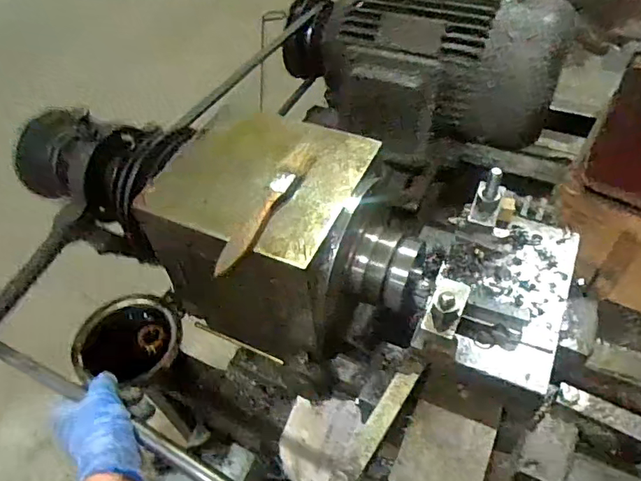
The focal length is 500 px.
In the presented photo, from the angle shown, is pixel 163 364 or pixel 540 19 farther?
pixel 163 364

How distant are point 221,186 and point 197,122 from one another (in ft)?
0.44

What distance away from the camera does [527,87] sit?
0.60m

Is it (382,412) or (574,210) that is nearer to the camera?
(382,412)

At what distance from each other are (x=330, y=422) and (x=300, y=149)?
31.8 centimetres

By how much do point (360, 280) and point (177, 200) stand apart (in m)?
0.17

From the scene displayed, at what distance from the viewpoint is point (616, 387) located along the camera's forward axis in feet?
1.65

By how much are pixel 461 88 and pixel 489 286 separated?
27.5cm

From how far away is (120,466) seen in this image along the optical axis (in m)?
0.41

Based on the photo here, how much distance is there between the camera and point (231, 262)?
0.38 meters

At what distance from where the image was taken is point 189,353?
65.0 centimetres

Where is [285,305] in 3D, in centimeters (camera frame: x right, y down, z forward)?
(-4.0, 7.5, 57.4)

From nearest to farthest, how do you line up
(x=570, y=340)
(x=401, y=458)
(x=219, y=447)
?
(x=401, y=458) → (x=570, y=340) → (x=219, y=447)

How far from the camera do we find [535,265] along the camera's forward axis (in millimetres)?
476

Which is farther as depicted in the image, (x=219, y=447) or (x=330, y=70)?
(x=330, y=70)

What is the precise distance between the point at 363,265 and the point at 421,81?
0.901 ft

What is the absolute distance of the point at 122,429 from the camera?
17.30 inches

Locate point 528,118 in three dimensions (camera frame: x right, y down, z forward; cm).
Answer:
(25.5, -15.0, 61.7)

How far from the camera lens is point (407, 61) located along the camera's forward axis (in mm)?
605

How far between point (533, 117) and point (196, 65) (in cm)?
117.8

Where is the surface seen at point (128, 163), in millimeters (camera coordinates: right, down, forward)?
(-220, -88, 566)

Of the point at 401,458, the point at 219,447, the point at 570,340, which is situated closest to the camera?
the point at 401,458

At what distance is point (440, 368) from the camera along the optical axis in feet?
1.48
